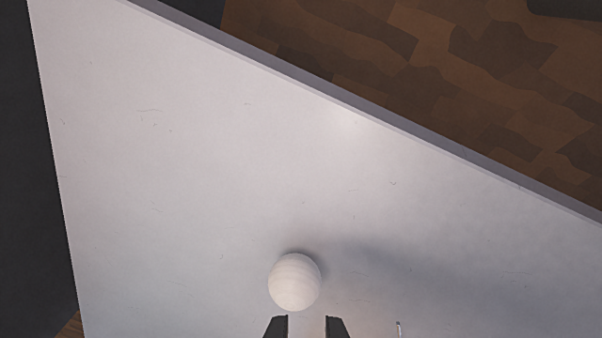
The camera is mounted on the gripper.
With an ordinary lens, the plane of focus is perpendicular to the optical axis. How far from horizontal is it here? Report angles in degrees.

34

